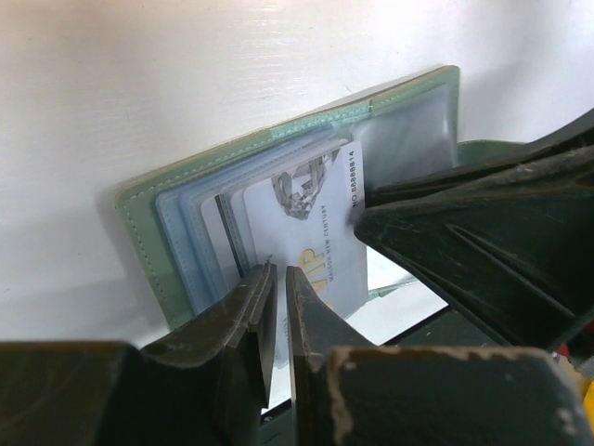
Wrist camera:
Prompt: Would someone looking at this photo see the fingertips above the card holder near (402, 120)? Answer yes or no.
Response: no

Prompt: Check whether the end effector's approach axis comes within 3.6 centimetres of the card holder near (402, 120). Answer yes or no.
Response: no

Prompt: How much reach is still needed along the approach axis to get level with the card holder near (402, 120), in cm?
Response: 7

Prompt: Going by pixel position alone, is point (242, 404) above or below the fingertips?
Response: below

